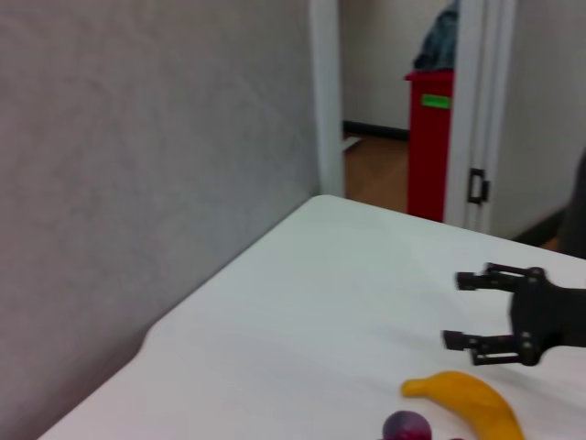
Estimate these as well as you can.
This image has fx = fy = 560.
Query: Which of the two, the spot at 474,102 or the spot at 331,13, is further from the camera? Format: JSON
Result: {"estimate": "spot at 474,102"}
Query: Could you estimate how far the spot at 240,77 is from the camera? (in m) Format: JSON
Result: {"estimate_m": 0.736}
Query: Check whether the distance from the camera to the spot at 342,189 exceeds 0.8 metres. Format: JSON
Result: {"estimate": true}
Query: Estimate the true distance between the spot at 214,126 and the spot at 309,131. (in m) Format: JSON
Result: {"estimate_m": 0.218}
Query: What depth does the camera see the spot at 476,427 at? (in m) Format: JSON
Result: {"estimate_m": 0.517}
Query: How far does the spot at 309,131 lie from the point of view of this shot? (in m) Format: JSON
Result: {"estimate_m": 0.897}
